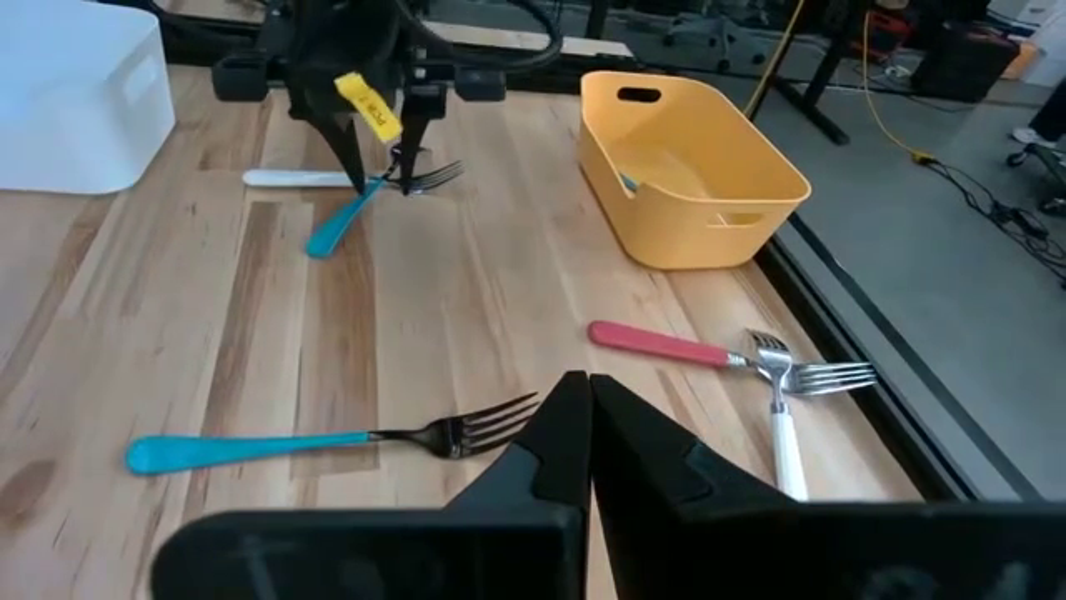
In a 1x2 grid whose cells are indexed by increasing x, which cell contains the yellow tag at <353, 89>, column 1 or column 0?
Column 0.
From the viewpoint of someone looking out from the camera, is the orange bin at <712, 165> on their left or right?
Right.
